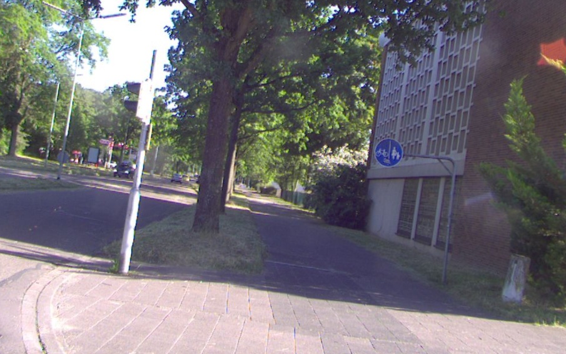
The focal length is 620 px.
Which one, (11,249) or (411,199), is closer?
(11,249)

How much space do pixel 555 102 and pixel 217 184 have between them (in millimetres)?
7667

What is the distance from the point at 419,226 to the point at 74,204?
41.5ft

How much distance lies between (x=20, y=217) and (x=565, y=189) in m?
11.7

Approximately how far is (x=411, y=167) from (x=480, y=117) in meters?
6.84

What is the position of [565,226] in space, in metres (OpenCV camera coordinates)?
(4.57, 0.76, 10.55)

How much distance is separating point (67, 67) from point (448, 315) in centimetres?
6687

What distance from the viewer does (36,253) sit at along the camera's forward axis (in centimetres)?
1009

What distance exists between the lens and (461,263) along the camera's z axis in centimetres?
1829

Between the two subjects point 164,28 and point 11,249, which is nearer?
point 11,249

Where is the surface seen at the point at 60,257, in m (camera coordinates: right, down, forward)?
(-3.77, 1.31, 10.16)

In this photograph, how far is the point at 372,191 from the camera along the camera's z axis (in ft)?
107

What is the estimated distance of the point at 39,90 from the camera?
229 ft

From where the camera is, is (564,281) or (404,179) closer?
(564,281)

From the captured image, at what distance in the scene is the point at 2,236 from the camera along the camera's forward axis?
447 inches

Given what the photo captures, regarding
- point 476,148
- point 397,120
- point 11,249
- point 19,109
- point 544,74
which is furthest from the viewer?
point 19,109

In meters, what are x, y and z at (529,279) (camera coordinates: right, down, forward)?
(4.17, 1.68, 11.00)

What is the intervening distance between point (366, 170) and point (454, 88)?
12.5 meters

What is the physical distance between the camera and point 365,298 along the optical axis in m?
10.4

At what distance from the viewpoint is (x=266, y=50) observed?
14185mm

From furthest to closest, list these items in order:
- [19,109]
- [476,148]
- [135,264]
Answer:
[19,109] → [476,148] → [135,264]

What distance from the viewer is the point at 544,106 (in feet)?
48.2

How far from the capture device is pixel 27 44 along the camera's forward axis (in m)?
60.7
